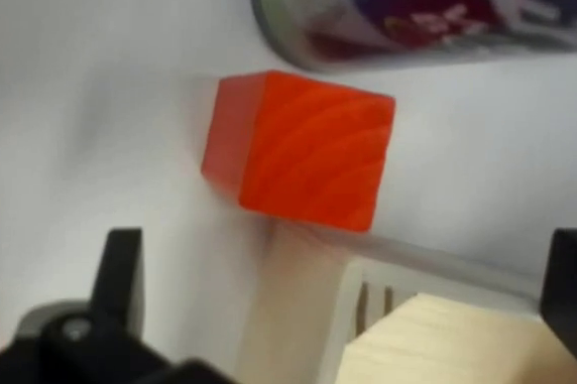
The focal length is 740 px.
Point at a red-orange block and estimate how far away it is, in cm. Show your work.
Location: (300, 132)
Endpoints: (282, 216), (311, 79)
Apparent size = √((311 - 282)² + (216 - 79)²) = 140 px
Actual size ≈ 2.9 cm
Depth = focal length × actual size / apparent size = 740 × 2.9 / 140 = 15.3 cm
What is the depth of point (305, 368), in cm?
16.6
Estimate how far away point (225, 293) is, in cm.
21.7
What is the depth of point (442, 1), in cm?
10.7
